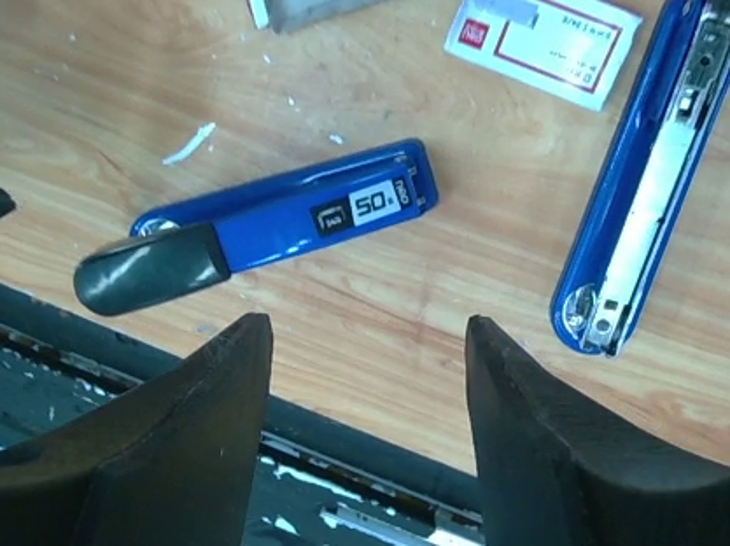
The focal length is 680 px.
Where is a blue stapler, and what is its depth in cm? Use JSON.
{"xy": [706, 25], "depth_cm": 24.3}
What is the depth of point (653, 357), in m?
0.31
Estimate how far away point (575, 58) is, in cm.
26.7
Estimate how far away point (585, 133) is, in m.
0.29
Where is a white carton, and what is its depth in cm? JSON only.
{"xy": [527, 28], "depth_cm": 26.7}
